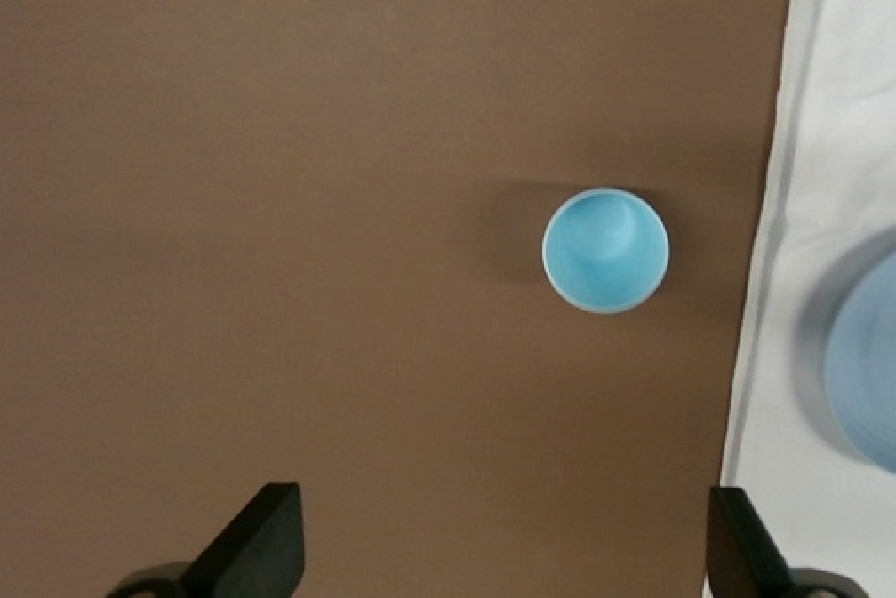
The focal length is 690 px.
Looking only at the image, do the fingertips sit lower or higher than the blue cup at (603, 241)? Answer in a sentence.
In the image, the fingertips appear lower than the blue cup at (603, 241).

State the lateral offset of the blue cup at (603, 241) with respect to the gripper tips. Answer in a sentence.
Relative to the jaws, the side-to-side position of the blue cup at (603, 241) is 4.9 cm right.

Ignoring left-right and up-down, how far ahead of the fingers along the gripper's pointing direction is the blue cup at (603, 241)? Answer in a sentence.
The approach depth from the fingertips to the blue cup at (603, 241) is about 32.4 cm.

